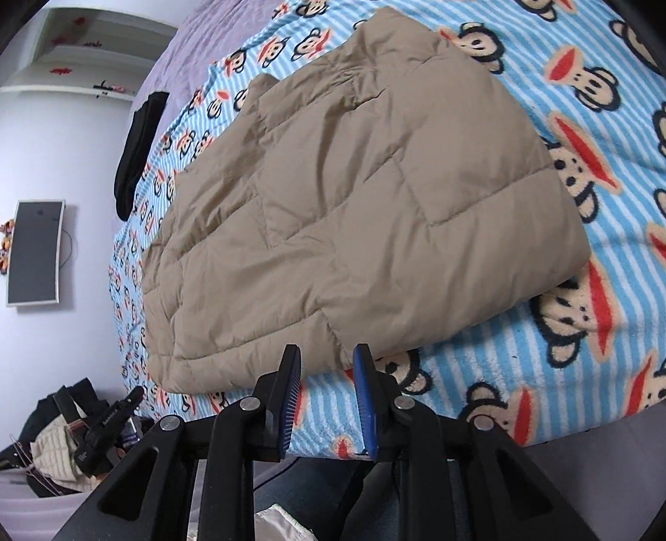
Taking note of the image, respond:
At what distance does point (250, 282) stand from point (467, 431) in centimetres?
18.2

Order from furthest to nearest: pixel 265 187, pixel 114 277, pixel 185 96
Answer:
pixel 114 277 > pixel 185 96 > pixel 265 187

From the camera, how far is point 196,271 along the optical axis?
0.244m

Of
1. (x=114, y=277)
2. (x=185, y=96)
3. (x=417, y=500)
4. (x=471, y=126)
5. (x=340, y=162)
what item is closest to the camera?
(x=417, y=500)

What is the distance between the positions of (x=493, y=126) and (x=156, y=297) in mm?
425

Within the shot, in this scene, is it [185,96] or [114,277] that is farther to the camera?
[114,277]

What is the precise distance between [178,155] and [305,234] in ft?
1.687

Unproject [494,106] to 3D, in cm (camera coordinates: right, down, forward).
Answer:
(9.0, -9.3, 10.7)

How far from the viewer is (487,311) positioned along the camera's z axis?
118mm

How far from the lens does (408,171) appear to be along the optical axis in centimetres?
13.8

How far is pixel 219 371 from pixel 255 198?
0.162 meters

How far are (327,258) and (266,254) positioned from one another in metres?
0.057

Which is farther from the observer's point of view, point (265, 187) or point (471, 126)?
point (265, 187)

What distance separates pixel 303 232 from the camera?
0.181 meters

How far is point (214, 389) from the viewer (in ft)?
0.791

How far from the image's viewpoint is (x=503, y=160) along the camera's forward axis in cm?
10.6

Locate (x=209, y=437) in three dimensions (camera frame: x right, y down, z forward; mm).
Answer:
(-36, 49, 61)

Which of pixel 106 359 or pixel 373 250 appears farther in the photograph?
pixel 106 359

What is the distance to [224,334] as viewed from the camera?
21.7cm

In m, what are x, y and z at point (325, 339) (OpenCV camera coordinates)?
(-0.005, 0.043, 0.160)

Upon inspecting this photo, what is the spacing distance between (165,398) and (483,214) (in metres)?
0.684

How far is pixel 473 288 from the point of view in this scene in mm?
116

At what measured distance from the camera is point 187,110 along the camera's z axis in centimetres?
46.6
